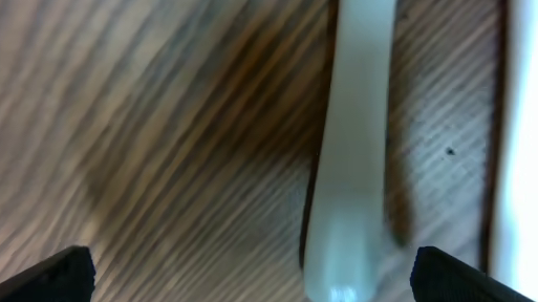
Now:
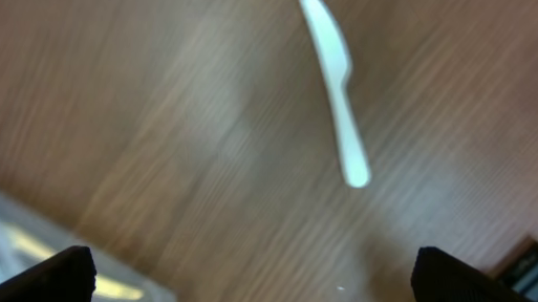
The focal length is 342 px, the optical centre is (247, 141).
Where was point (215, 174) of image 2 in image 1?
[98, 237]
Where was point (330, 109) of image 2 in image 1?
[493, 63]
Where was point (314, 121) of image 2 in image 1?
[420, 102]
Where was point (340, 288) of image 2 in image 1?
out of view
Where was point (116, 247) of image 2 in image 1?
out of view
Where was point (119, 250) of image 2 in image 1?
out of view
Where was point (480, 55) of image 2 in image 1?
out of view
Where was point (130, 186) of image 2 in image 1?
out of view
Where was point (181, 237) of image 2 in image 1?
out of view
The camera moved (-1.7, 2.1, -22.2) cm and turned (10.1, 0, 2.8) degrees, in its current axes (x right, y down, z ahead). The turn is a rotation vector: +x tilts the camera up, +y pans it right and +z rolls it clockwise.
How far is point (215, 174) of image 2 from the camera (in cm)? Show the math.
Same point in image 1: (98, 237)
Lens distortion: small
Without the rotation = (98, 237) rotated by (-10.1, 0, -2.8) degrees = (94, 314)
Parallax in y = 314 - 174 = 140 px
Pixels from centre = 314 - 141 = 173 px
Depth = (focal length * move down - pixels from centre * move ahead) / parallax = (342 * 2.1 - 173 * (-22.2)) / 140 = (718.2 - (-3840.6)) / 140 = 4558.8 / 140 = 32.6 cm
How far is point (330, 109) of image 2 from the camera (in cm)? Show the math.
Same point in image 1: (493, 63)
Lens distortion: small
Without the rotation = (493, 63) rotated by (-10.1, 0, -2.8) degrees = (484, 113)
Parallax in x = 484 - 330 = 154 px
Pixels from centre = 484 - 247 = 237 px
Depth = (focal length * move right - pixels from centre * move ahead) / parallax = (342 * (-1.7) - 237 * (-22.2)) / 154 = (-581.4 - (-5261.4)) / 154 = 4680 / 154 = 30.4 cm
